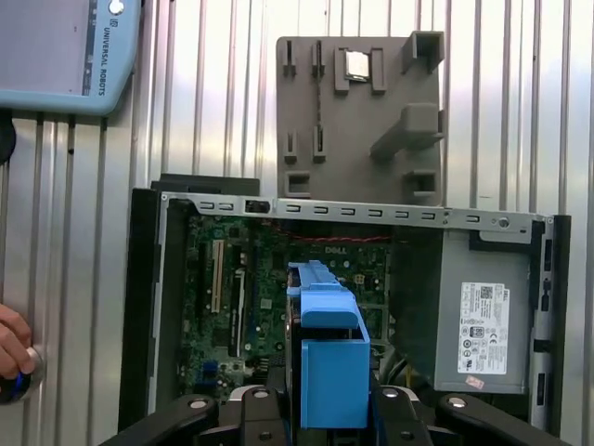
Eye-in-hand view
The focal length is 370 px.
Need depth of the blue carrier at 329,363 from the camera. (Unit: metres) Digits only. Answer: 0.112
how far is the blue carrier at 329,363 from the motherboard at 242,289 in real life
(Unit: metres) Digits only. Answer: 0.274
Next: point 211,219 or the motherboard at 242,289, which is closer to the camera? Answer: motherboard at 242,289
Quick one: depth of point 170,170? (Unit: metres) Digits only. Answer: 0.467
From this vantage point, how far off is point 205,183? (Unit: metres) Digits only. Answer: 0.323
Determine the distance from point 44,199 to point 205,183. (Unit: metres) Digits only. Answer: 0.278
